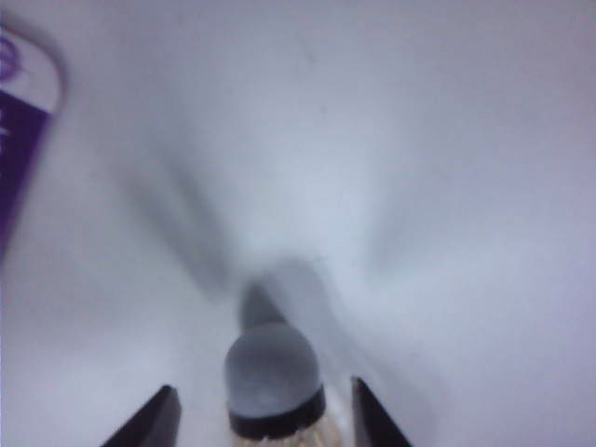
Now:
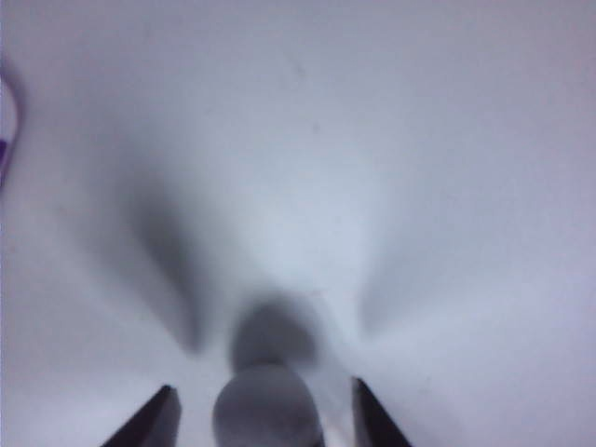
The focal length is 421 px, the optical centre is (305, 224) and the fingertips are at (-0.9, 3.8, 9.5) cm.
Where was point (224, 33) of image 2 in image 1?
[245, 24]
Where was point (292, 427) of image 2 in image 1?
[298, 374]
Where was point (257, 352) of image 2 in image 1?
[264, 312]
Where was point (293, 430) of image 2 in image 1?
[298, 377]
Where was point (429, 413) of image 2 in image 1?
[419, 375]
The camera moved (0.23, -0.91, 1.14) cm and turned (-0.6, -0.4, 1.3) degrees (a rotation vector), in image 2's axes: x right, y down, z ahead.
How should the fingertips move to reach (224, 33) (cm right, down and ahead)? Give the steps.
In image 1: (245, 24)
Lens distortion: small
Without the rotation = (245, 24) rotated by (0.6, 0.4, -1.3) degrees = (243, 20)
Disparity in x = 243 − 224 = 19 px
Pixels from centre = 243 − 305 = -62 px
Depth = (focal length × move right − pixels from centre × move ahead) ÷ disparity = (421 × 0.23 − (-62) × 1.14) ÷ 19 = (96.83 − (-70.68)) ÷ 19 = 167.51 ÷ 19 = 8.8 cm
Right of the camera = (x − centre x) × depth ÷ focal length = (224 − 305) × 8.8 ÷ 421 = -1.7 cm
Down from the camera = (y − centre y) × depth ÷ focal length = (33 − 224) × 8.8 ÷ 421 = -4.0 cm
Offset = (right, down, depth) − fingertips = (-1.7, -4.0, 8.8) − (-0.9, 3.8, 9.5) = (-0.8, -7.8, -0.7) cm
Between the fingers? no
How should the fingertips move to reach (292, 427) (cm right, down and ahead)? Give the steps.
In image 1: (298, 374)
Lens distortion: small
Without the rotation = (298, 374) rotated by (0.6, 0.4, -1.3) degrees = (304, 369)
Disparity in y = 369 − 427 = -58 px
Pixels from centre = 369 − 224 = 145 px
Depth = (focal length × move down − pixels from centre × move ahead) ÷ disparity = (421 × (-0.91) − 145 × 1.14) ÷ (-58) = (-383.11 − 165.3) ÷ (-58) = -548.41 ÷ (-58) = 9.5 cm
Right of the camera = (x − centre x) × depth ÷ focal length = (292 − 305) × 9.5 ÷ 421 = -0.3 cm
Down from the camera = (y − centre y) × depth ÷ focal length = (427 − 224) × 9.5 ÷ 421 = 4.6 cm
Offset = (right, down, depth) − fingertips = (-0.3, 4.6, 9.5) − (-0.9, 3.8, 9.5) = (0.6, 0.8, 0.0) cm
Between the fingers? yes
